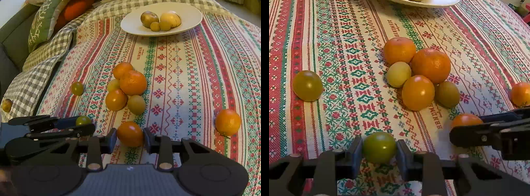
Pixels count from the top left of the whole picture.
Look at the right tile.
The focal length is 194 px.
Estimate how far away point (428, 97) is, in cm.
17.1
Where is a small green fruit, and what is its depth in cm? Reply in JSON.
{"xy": [379, 146], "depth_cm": 13.0}
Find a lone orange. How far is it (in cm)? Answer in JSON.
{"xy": [522, 93], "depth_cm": 20.1}
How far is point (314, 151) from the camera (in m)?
0.146
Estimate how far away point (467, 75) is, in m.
0.224
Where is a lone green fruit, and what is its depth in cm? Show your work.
Pixel: (308, 85)
Edge pixels: (307, 70), (307, 102)
Size in pixels = 102 − 70 = 32 px
Real size ≈ 2.8 cm
Distance = focal length × real size ÷ size in pixels = 194 × 2.8 ÷ 32 = 17.0 cm
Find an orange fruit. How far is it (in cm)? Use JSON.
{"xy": [465, 120], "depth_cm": 15.1}
